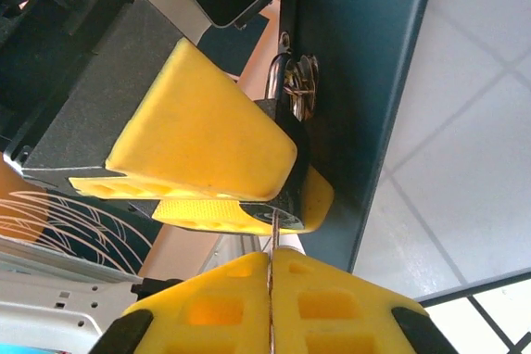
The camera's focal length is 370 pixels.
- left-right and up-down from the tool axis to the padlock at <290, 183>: 0.5 cm right / 2.0 cm up
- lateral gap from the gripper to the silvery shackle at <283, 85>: 0.4 cm right
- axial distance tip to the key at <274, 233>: 0.8 cm
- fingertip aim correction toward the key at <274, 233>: 0.2 cm right / 0.6 cm up
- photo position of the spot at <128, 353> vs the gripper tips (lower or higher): lower
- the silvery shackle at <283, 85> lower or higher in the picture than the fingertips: higher
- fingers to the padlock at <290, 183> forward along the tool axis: 1.0 cm
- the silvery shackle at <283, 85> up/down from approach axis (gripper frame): 3.9 cm up
